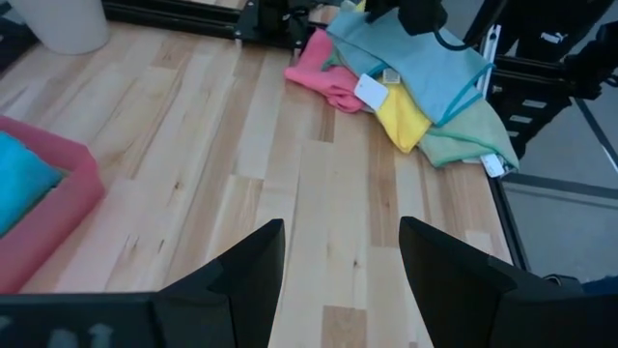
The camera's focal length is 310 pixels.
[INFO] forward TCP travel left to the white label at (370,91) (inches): 15.1
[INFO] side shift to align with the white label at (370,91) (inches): right 3.0
